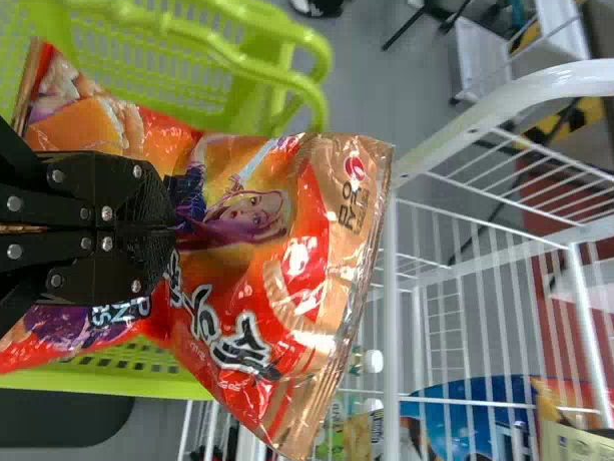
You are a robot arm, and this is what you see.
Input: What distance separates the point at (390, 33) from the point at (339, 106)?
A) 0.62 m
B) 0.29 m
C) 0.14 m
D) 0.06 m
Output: A)
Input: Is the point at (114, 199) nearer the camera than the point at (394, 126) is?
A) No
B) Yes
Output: B)
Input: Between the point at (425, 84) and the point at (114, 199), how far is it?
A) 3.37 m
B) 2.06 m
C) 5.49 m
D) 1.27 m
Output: B)
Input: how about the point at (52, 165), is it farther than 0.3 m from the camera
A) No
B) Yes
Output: A)
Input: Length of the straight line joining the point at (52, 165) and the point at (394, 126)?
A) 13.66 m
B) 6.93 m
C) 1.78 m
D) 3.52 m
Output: C)
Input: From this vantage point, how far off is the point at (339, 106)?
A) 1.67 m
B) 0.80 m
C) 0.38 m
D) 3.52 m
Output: A)
